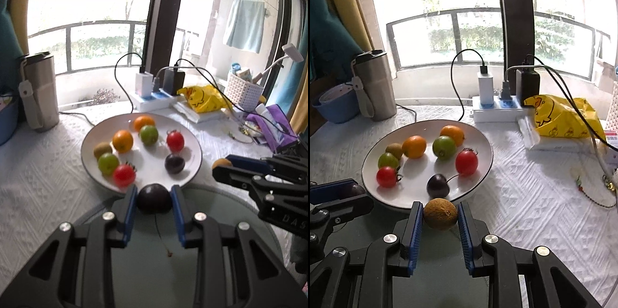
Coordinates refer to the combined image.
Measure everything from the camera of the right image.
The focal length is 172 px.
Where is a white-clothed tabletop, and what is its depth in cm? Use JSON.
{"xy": [539, 216], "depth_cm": 16.2}
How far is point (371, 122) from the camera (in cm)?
38.6
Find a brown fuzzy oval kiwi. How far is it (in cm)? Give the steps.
Pixel: (441, 214)
Edge pixels: (440, 198), (440, 230)
Apparent span = 230 - 198 = 32 px
True span ≈ 2.3 cm
Depth = focal length · true span / apparent span = 172 · 2.3 / 32 = 12.4 cm
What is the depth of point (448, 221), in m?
0.112
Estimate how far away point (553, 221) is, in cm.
15.3
